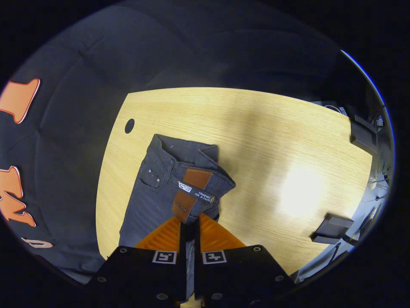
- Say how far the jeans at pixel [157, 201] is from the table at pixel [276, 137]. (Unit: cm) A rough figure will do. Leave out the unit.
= 27
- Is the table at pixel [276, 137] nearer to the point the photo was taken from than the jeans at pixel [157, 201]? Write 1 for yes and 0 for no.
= 1
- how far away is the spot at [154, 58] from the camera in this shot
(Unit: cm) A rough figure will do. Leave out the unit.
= 42
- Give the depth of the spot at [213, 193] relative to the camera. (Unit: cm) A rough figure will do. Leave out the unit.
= 12
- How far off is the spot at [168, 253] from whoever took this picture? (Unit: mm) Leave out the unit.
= 57
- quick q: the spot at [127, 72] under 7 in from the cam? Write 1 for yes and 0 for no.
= 0
